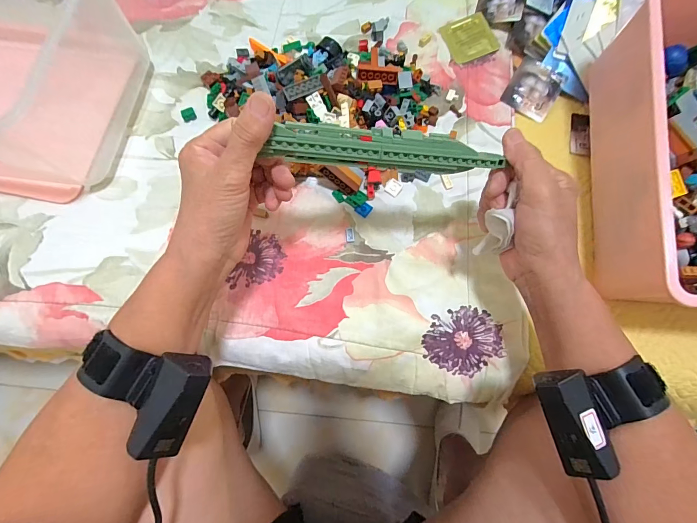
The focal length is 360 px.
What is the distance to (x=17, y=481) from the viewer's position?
22.4 centimetres

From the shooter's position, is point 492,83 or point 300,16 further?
point 300,16

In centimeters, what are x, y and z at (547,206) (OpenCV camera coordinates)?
(14.9, -4.1, 26.5)

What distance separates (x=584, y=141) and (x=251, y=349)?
0.454 m

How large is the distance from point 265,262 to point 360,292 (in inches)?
4.28

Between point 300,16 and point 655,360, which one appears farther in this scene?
point 300,16

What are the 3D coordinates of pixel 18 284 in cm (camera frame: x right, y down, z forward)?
(-35.7, 2.5, 38.6)

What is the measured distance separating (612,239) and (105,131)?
0.585 m

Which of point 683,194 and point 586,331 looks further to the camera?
point 683,194

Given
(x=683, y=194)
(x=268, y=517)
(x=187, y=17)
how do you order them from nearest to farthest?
(x=683, y=194) < (x=268, y=517) < (x=187, y=17)

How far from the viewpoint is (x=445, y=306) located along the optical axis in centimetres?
37.3

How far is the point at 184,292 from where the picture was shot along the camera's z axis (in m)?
0.254

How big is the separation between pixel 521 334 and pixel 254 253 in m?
0.295

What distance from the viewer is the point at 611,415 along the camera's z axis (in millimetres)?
246

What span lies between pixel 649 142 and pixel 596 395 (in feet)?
0.747

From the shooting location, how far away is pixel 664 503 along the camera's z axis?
226 mm

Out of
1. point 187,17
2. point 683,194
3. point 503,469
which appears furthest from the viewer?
point 187,17

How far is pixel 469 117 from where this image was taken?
1.434ft

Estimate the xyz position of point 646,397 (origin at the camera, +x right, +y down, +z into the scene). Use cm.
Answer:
(20.3, 9.3, 24.1)

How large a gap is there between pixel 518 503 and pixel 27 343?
0.536 metres

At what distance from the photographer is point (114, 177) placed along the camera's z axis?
423 millimetres

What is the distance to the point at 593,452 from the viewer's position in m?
0.230

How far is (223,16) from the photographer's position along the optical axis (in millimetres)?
493
